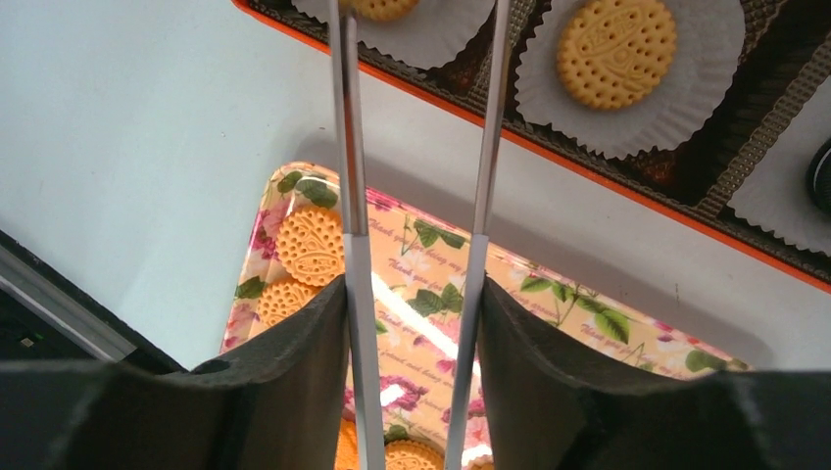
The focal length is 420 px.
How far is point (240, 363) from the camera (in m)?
0.075
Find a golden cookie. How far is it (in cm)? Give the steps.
Pixel: (615, 49)
Edge pixels: (558, 54), (672, 54)
Size in pixels = 672 - 558 = 114 px
True size: about 4.8 cm
Depth = focal length * true size / size in pixels = 420 * 4.8 / 114 = 17.7 cm
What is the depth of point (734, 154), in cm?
16.2
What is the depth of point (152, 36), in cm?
22.9
